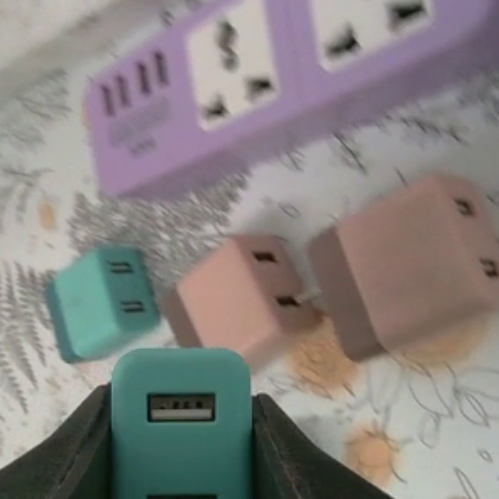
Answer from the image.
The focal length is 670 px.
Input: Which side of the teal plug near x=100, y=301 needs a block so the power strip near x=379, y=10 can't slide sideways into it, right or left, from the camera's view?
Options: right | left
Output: right
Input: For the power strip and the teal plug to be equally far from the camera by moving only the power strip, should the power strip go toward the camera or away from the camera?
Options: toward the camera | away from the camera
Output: away from the camera
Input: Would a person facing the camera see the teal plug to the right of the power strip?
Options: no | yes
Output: yes
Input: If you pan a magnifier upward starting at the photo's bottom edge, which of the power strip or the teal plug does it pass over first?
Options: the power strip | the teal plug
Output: the teal plug
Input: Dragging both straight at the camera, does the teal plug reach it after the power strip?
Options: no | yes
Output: yes
